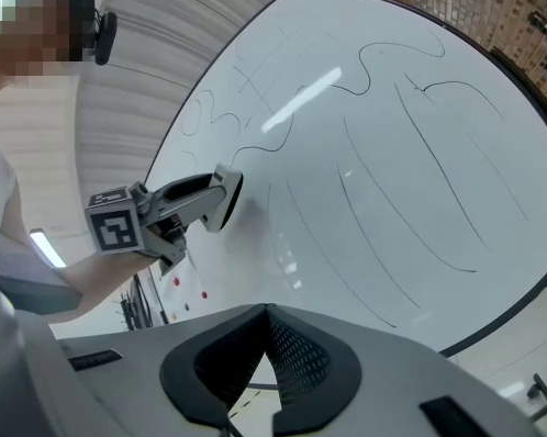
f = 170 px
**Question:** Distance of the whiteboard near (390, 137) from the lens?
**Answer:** The whiteboard near (390, 137) appears at a camera distance of 19.1 centimeters.

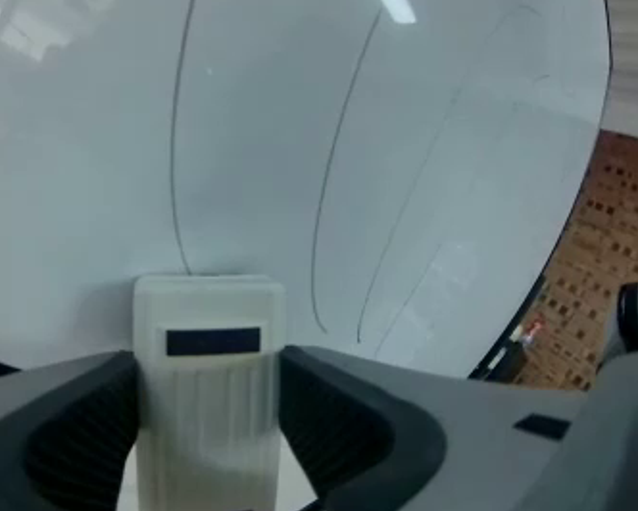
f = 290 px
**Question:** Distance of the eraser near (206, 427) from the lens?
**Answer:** The eraser near (206, 427) appears at a camera distance of 9.3 centimeters.

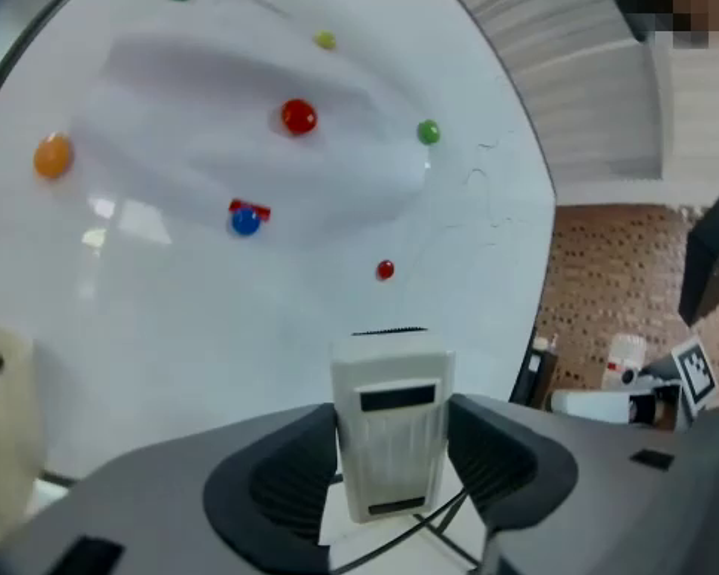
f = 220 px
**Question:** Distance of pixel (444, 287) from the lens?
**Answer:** Pixel (444, 287) appears at a camera distance of 31.1 centimeters.

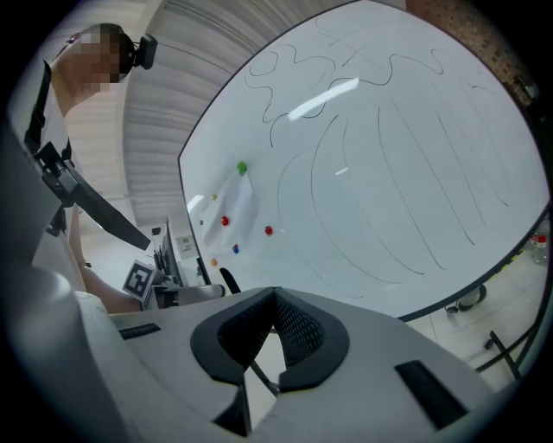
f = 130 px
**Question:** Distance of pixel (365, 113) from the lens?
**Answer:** Pixel (365, 113) appears at a camera distance of 17.5 centimeters.

